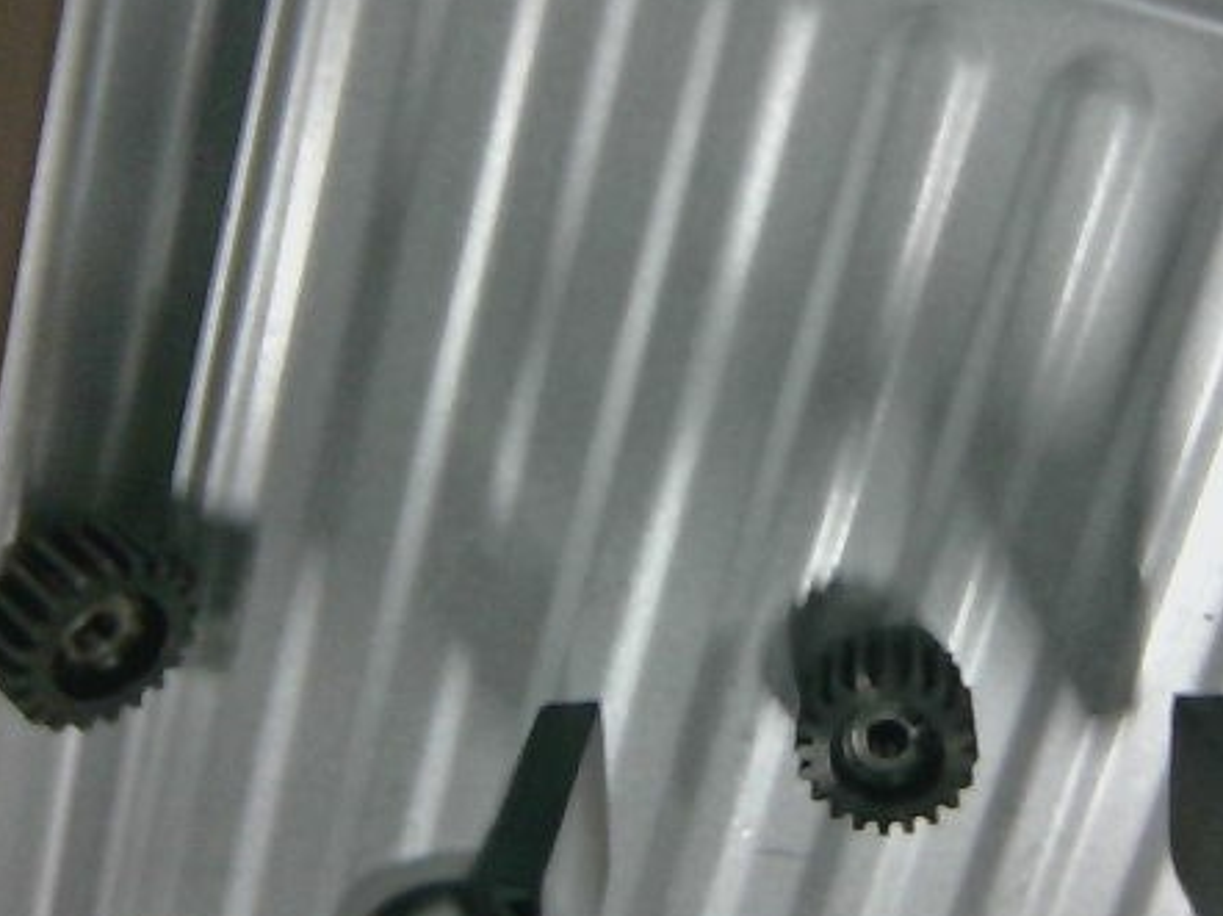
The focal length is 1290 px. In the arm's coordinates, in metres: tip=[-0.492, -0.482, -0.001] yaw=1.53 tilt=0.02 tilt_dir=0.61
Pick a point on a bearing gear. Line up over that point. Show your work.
Bearing gear: pixel (84, 610)
Spot straight below the gripper: (883, 756)
Offset right in the picture ≈ -0.090 m
Offset up in the picture ≈ 0.026 m
Picture right, in the arm's axes = (cos(yaw), sin(yaw)) = (cos(1.53), sin(1.53)) = (0.041, 0.999)
Picture up, in the arm's axes = (-sin(yaw), cos(yaw)) = (-0.999, 0.041)
Move = offset right * picture right + offset up * picture up = -0.090 * (0.041, 0.999) + 0.026 * (-0.999, 0.041) = (-0.030, -0.089) m
Goal = tip + move = (-0.492, -0.482) + (-0.030, -0.089) = (-0.522, -0.571) m
Distance to move = sqrt((-0.030)^2 + (-0.089)^2) = 0.094 m
Lined up before moving (within 0.02 m)? 0.094 >= 0.02, so no
